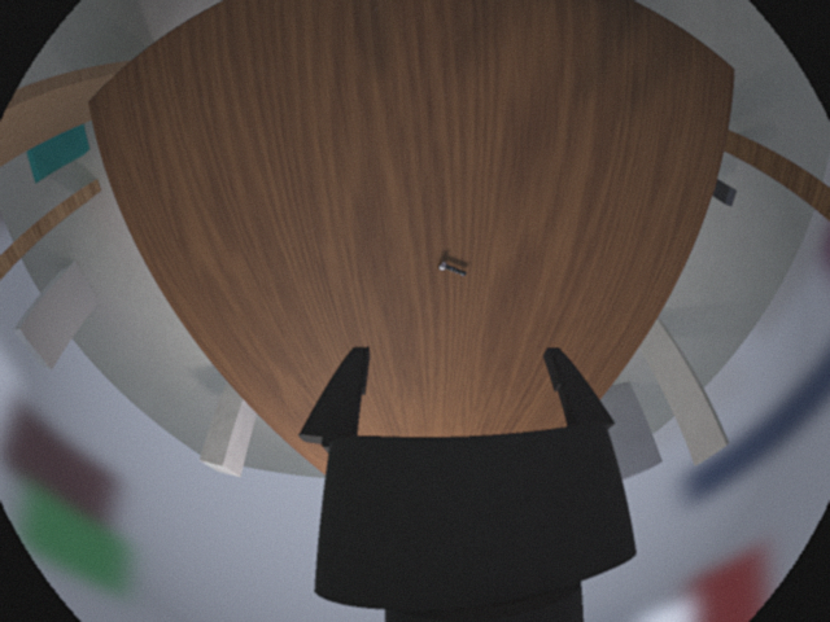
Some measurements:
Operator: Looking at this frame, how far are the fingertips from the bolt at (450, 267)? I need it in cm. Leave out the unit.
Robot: 8.3
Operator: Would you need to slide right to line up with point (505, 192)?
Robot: Yes.
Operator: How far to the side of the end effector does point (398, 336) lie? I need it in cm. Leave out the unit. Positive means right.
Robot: -3.9
